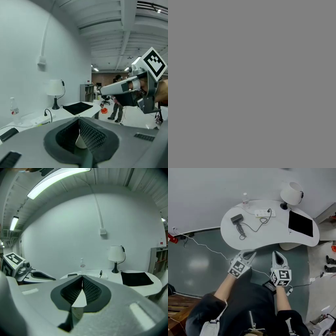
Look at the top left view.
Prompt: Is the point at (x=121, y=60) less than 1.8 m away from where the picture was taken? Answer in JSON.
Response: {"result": false}

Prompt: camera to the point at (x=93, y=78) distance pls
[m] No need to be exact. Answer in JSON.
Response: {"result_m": 5.0}

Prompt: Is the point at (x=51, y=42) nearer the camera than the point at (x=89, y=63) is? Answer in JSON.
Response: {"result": true}

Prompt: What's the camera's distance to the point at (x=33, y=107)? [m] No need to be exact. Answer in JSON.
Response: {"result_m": 0.5}

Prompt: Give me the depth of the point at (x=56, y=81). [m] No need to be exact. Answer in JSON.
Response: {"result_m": 0.6}

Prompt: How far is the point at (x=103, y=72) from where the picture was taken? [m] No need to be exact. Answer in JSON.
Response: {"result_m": 4.8}

